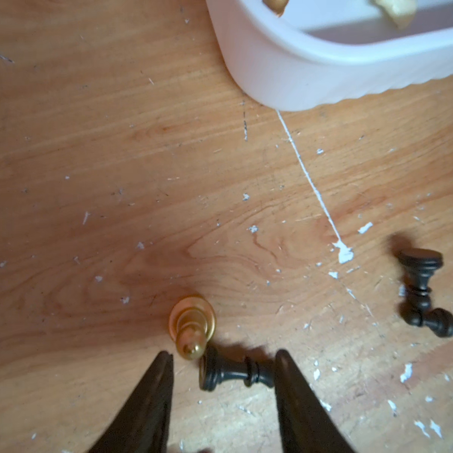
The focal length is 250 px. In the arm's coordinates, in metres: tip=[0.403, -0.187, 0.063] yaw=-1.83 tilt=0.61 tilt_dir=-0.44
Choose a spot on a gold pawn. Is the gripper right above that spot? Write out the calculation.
Gold pawn: pixel (191, 324)
Going straight down, the gripper lands at: (213, 331)
Offset right in the image ≈ -0.011 m
Offset up in the image ≈ 0.006 m
Image right, in the arm's axes = (cos(yaw), sin(yaw)) = (cos(-1.83), sin(-1.83)) = (-0.256, -0.967)
Image up, in the arm's axes = (-sin(yaw), cos(yaw)) = (0.967, -0.256)
Move = offset right × image right + offset up × image up = -0.011 × (-0.256, -0.967) + 0.006 × (0.967, -0.256) = (0.009, 0.009) m
Goal = tip + move = (0.403, -0.187) + (0.009, 0.009) = (0.412, -0.178) m
Length of the move = √(0.009² + 0.009²) = 0.013 m
Lined up (within 0.02 m)? 0.013 < 0.02, so yes
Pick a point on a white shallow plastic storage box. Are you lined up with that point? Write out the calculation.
White shallow plastic storage box: pixel (324, 54)
Going straight down, the gripper lands at: (213, 331)
Offset right in the image ≈ 0.035 m
Offset up in the image ≈ 0.105 m
Image right, in the arm's axes = (cos(yaw), sin(yaw)) = (cos(-1.83), sin(-1.83)) = (-0.256, -0.967)
Image up, in the arm's axes = (-sin(yaw), cos(yaw)) = (0.967, -0.256)
Move = offset right × image right + offset up × image up = 0.035 × (-0.256, -0.967) + 0.105 × (0.967, -0.256) = (0.093, -0.061) m
Goal = tip + move = (0.403, -0.187) + (0.093, -0.061) = (0.496, -0.248) m
Length of the move = √(0.093² + (-0.061)²) = 0.111 m
Lined up (within 0.02 m)? 0.111 ≥ 0.02, so no
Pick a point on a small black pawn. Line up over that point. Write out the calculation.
Small black pawn: pixel (219, 369)
Going straight down, the gripper lands at: (213, 331)
Offset right in the image ≈ 0.003 m
Offset up in the image ≈ -0.016 m
Image right, in the arm's axes = (cos(yaw), sin(yaw)) = (cos(-1.83), sin(-1.83)) = (-0.256, -0.967)
Image up, in the arm's axes = (-sin(yaw), cos(yaw)) = (0.967, -0.256)
Move = offset right × image right + offset up × image up = 0.003 × (-0.256, -0.967) + (-0.016) × (0.967, -0.256) = (-0.016, 0.001) m
Goal = tip + move = (0.403, -0.187) + (-0.016, 0.001) = (0.387, -0.186) m
Length of the move = √((-0.016)² + 0.001²) = 0.016 m
Lined up before the move (within 0.02 m)? 0.016 < 0.02, so yes
